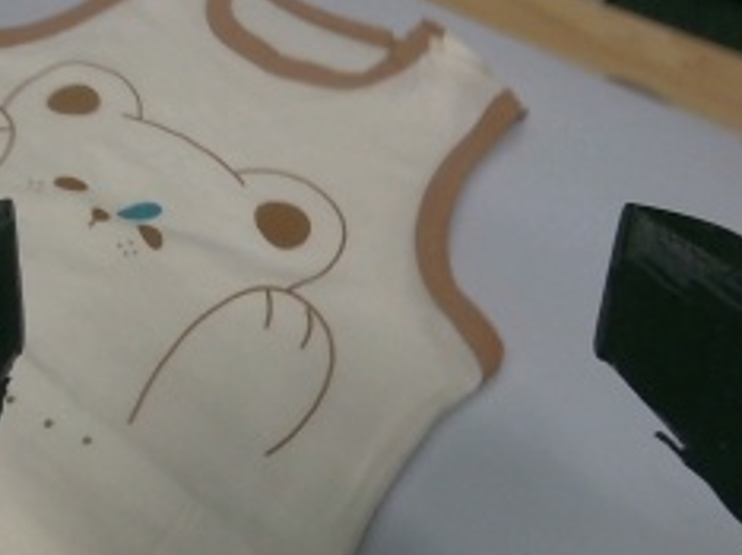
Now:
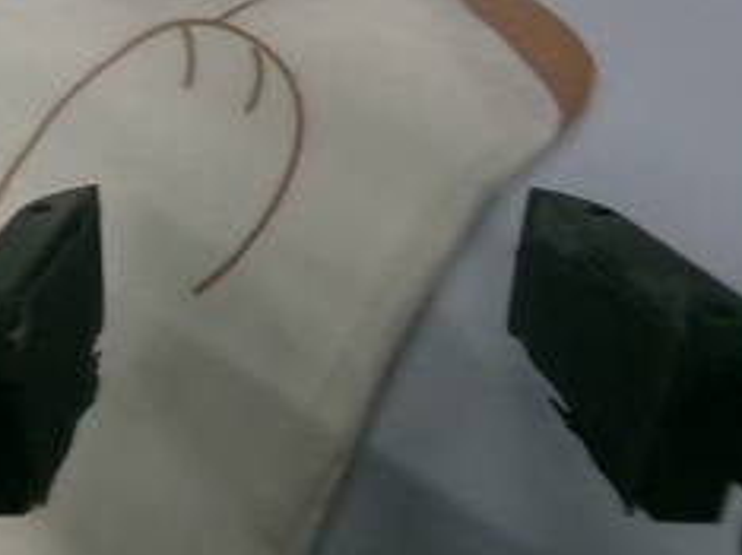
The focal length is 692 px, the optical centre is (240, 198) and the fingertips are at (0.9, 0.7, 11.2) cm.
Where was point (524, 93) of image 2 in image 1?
[462, 358]
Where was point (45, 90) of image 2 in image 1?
[182, 317]
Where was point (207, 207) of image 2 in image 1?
[276, 403]
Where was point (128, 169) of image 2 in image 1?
[230, 373]
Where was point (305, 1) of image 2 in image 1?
[339, 284]
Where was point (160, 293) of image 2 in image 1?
[242, 453]
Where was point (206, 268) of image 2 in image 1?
[273, 441]
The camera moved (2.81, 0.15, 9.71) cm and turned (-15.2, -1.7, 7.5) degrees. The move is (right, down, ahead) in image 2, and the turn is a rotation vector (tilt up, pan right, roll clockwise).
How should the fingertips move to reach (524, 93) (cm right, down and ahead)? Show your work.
In image 1: (462, 358)
Lens distortion: small
Without the rotation = (462, 358) rotated by (15.2, 1.7, -7.5) degrees = (487, 142)
Disparity in y = 142 - 93 = 49 px
Pixels from centre = 142 - 198 = -56 px
Depth = (focal length * move down - pixels from centre * move ahead) / disparity = (692 * 0.15 - (-56) * 9.71) / 49 = (103.8 - (-543.76)) / 49 = 647.56 / 49 = 13.2 cm
Right of the camera = (x - centre x) * depth / focal length = (524 - 240) * 13.2 / 692 = 5.4 cm
Down from the camera = (y - centre y) * depth / focal length = (93 - 198) * 13.2 / 692 = -2.0 cm
From the fingertips = (right, down, depth) - fingertips = (5.4, -2.0, 13.2) - (0.9, 0.7, 11.2) = (4.5, -2.7, 2.0) cm
Between the fingers? no
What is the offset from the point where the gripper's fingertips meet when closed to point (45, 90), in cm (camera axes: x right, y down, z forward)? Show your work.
In image 1: (182, 317)
Lens distortion: small
Without the rotation = (182, 317) rotated by (15.2, 1.7, -7.5) degrees = (207, 138)
Disparity in x = 207 - 45 = 162 px
Pixels from centre = 207 - 240 = -33 px
Depth = (focal length * move right - pixels from centre * move ahead) / disparity = (692 * 2.81 - (-33) * 9.71) / 162 = (1944.52 - (-320.43)) / 162 = 2264.95 / 162 = 14.0 cm
Right of the camera = (x - centre x) * depth / focal length = (45 - 240) * 14.0 / 692 = -3.9 cm
Down from the camera = (y - centre y) * depth / focal length = (90 - 198) * 14.0 / 692 = -2.2 cm
From the fingertips = (right, down, depth) - fingertips = (-3.9, -2.2, 14.0) - (0.9, 0.7, 11.2) = (-4.8, -2.9, 2.8) cm
Between the fingers? no
